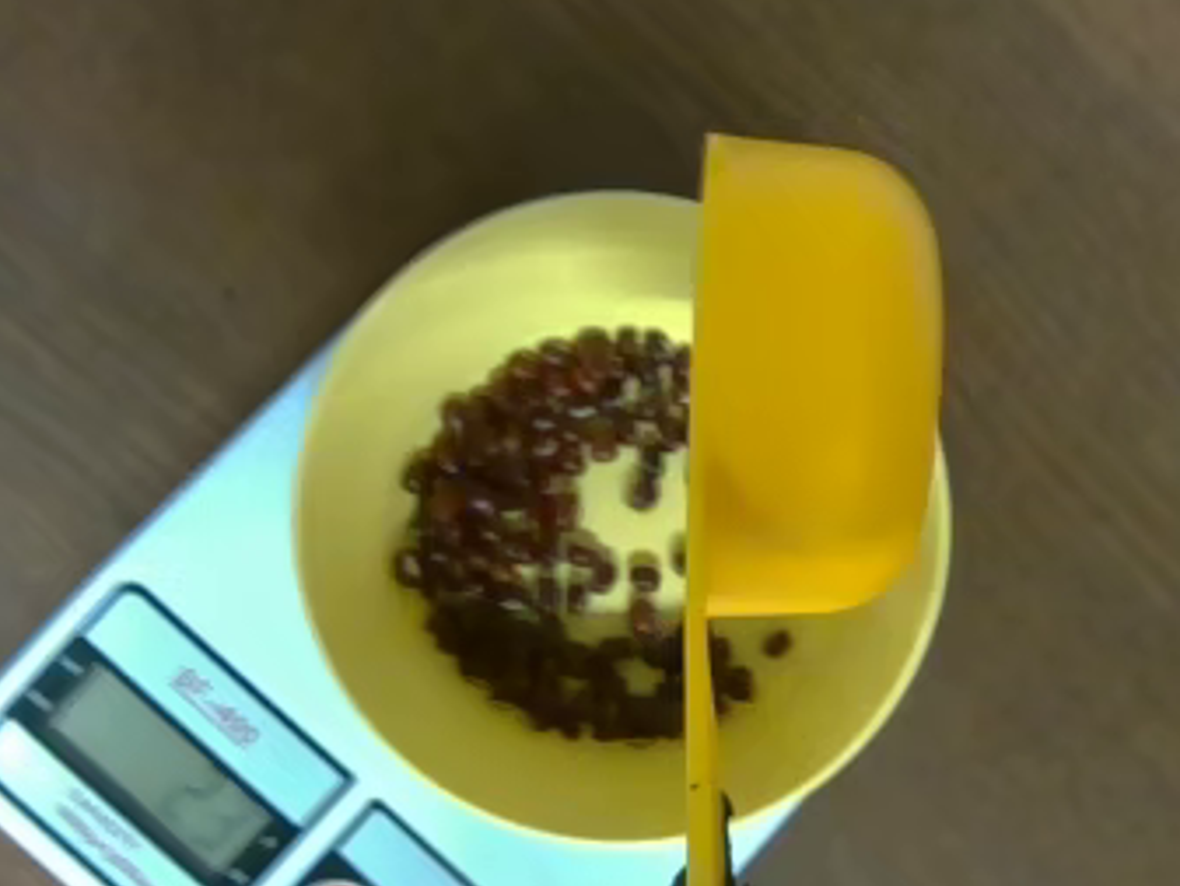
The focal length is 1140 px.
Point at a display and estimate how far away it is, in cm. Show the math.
Pixel: (103, 719)
Edges: (70, 690), (246, 846)
Apparent size = sqrt((246 - 70)^2 + (846 - 690)^2) = 235 px
Real size: about 5.2 cm
Distance = focal length * real size / apparent size = 1140 * 5.2 / 235 = 25.2 cm
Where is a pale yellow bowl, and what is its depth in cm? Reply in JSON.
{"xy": [572, 264], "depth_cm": 22.6}
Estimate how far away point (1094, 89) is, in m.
0.317
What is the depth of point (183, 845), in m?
0.255
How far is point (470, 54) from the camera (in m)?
0.294
